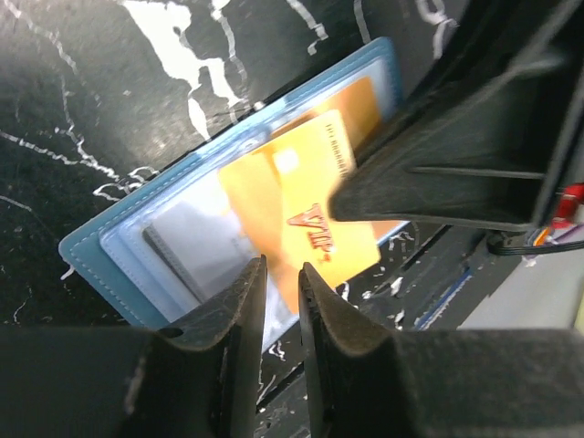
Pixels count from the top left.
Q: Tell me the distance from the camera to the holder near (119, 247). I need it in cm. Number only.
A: 12.4
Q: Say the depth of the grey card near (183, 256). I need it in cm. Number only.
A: 13.5
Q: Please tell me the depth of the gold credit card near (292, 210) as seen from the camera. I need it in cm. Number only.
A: 15.2
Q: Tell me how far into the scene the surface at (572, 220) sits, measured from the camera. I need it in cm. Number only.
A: 13.4
